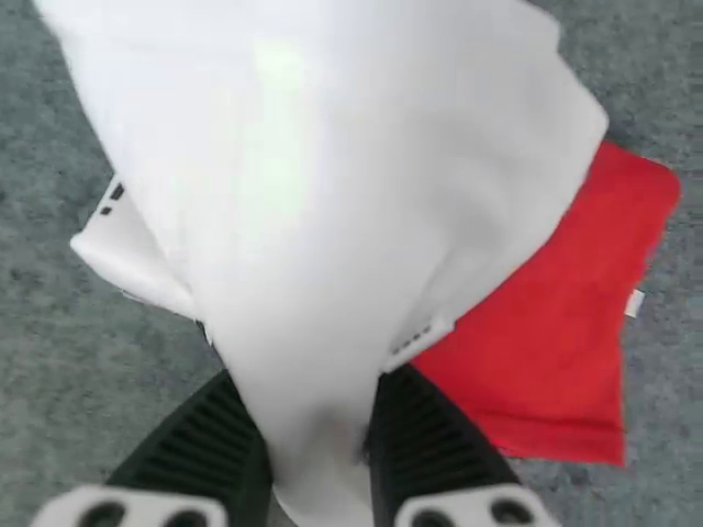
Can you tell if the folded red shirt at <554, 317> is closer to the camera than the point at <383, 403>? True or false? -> false
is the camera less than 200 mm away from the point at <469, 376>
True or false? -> false
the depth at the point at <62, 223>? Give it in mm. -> Approximately 267 mm.
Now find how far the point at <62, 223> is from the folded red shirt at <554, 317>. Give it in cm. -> My estimate is 26.0 cm.
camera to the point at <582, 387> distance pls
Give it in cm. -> Looks like 24.3 cm.
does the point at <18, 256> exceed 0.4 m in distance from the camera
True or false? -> false
